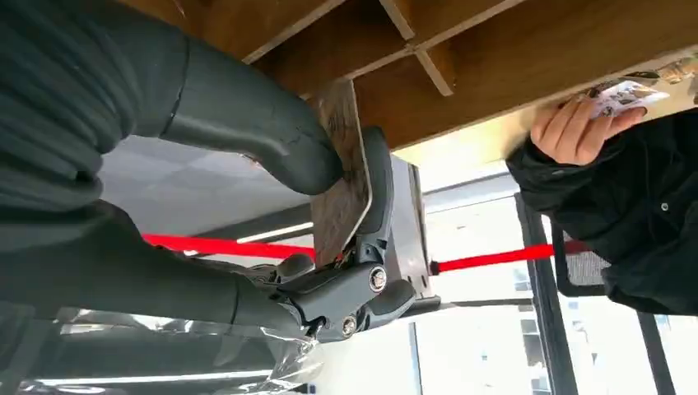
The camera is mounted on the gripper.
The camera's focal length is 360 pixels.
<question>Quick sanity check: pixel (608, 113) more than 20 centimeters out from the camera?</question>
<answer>yes</answer>
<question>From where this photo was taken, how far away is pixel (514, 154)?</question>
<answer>56.1 centimeters.</answer>
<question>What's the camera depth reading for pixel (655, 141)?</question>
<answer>Close to 56.1 centimeters.</answer>
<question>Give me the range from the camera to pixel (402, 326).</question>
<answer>About 377.4 centimeters from the camera.</answer>
